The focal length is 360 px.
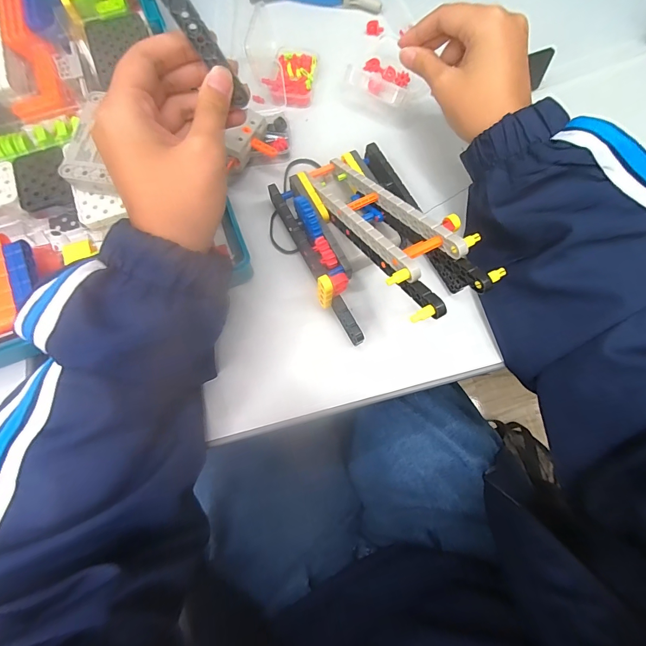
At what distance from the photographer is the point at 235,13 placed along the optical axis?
0.36 metres

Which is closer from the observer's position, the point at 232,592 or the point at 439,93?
the point at 439,93

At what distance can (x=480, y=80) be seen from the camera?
0.24 meters

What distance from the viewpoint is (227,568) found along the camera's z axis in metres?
0.36

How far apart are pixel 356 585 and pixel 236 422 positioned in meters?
0.21

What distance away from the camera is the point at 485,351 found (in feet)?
0.96

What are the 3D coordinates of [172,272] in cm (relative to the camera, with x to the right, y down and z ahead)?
(-8.4, -2.9, 20.2)

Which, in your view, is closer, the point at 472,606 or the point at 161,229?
the point at 161,229

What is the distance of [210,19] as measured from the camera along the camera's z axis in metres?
0.36

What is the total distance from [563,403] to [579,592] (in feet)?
0.36

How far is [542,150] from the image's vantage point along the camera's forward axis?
0.23m

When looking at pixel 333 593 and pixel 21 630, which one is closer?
pixel 21 630

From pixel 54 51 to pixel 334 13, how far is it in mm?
286

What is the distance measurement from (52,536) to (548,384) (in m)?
0.33

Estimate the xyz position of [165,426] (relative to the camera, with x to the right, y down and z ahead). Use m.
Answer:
(-0.098, 0.063, 0.231)

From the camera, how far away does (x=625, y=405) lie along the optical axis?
0.23 m

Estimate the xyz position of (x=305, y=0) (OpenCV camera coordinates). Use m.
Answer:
(-0.020, -0.370, 0.387)

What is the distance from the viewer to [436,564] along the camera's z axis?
346 millimetres

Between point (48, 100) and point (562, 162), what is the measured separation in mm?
403

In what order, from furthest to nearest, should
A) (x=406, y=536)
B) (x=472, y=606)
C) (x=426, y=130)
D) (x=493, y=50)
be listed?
(x=406, y=536)
(x=426, y=130)
(x=472, y=606)
(x=493, y=50)

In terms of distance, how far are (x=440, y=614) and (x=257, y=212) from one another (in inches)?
13.41

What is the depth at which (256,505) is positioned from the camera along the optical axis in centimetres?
38.5

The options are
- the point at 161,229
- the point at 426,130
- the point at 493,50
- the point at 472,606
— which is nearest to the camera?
the point at 161,229
